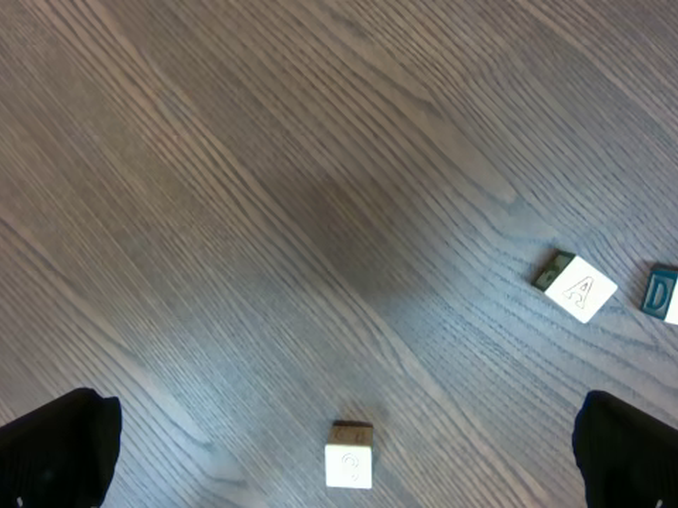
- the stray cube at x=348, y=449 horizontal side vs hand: right
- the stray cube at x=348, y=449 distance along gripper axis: 14 centimetres
